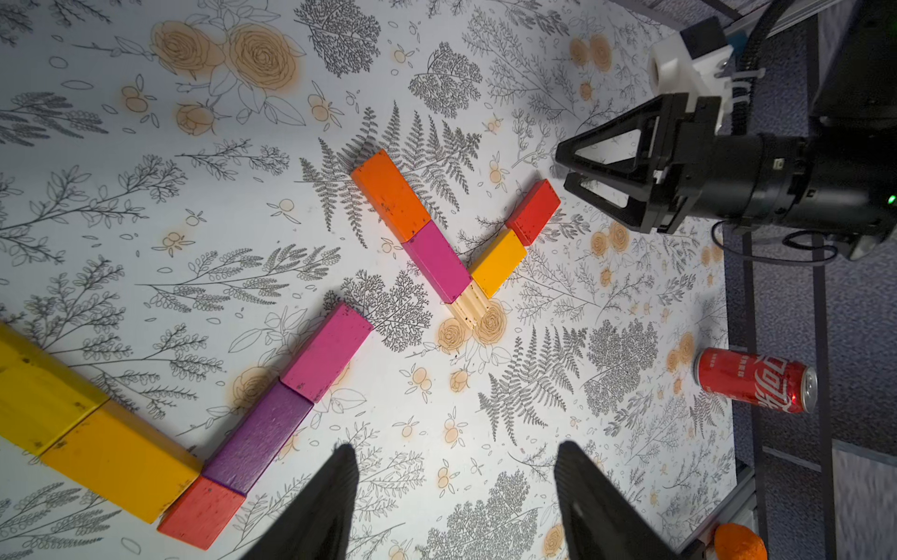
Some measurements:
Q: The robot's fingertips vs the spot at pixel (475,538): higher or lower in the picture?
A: higher
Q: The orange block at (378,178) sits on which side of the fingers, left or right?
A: left
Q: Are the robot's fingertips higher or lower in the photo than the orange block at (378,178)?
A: lower
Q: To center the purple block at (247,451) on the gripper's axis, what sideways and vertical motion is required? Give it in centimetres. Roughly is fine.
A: left by 13; down by 9
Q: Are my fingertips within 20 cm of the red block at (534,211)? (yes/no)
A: no
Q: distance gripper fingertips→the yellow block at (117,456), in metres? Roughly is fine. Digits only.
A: 0.19
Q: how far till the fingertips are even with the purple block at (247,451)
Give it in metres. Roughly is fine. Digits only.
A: 0.06
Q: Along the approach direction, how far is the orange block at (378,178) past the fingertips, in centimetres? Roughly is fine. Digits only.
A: 17
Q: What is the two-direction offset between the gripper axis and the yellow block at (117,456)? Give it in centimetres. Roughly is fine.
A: left by 17; down by 6
